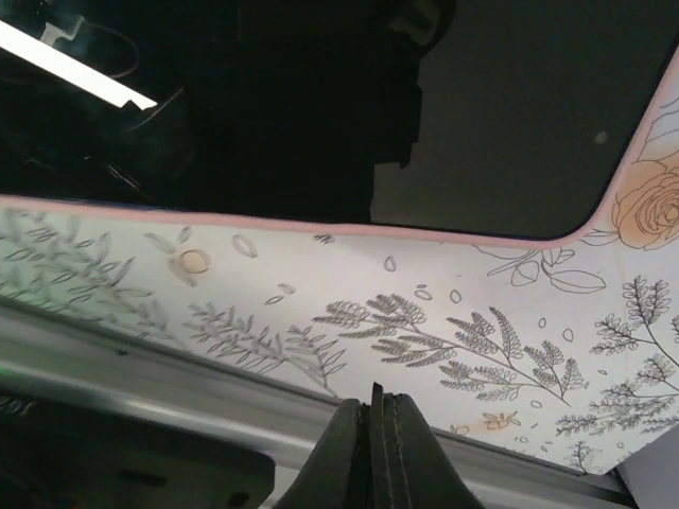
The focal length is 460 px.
| measured depth of pixel (62, 116) (cm) | 9.0 |
| pixel (626, 415) observed depth (cm) | 18.0 |
| pixel (672, 397) z distance from camera (cm) | 17.5 |
| pixel (417, 33) depth estimate (cm) | 8.5 |
